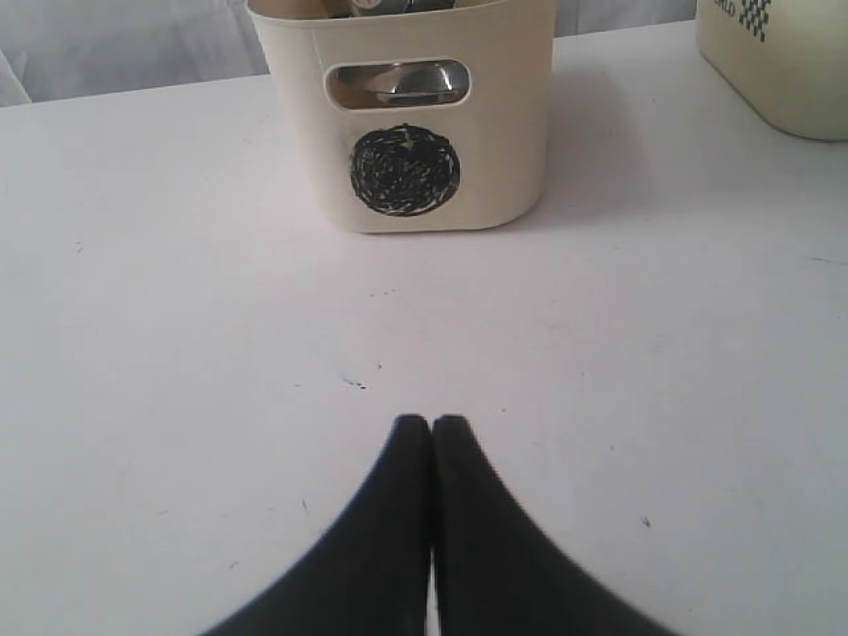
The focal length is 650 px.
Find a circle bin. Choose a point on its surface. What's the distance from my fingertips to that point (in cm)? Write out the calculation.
Where the fingertips would meet: at (430, 462), depth ≈ 12.0 cm
Circle bin: at (416, 111), depth ≈ 36.3 cm
Ahead = object depth − fingertip depth = 36.3 − 12.0 = 24.3 cm
Right of the fingertips ≈ -0.4 cm
Down from the fingertips ≈ -13.0 cm
Total distance = √(ahead² + right² + down²) = √(24.3² + (-0.4)² + (-13.0)²) = 27.6 cm
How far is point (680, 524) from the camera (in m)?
0.254
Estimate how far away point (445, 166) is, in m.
0.386
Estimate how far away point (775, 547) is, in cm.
24.3
